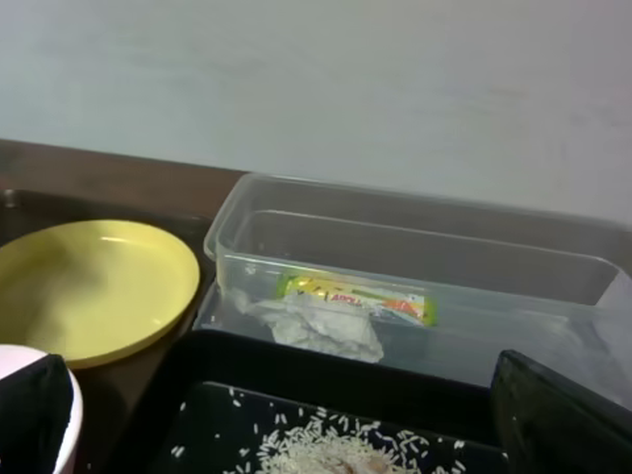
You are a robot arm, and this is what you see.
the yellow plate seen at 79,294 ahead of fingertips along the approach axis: 23 centimeters
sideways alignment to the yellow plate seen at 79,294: Left: 16 centimeters
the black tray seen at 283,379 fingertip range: 20 centimeters
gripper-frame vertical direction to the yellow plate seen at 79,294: Down
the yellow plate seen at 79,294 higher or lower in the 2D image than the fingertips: Higher
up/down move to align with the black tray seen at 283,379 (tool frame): Down: 13 centimeters
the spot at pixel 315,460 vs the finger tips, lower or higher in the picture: Lower
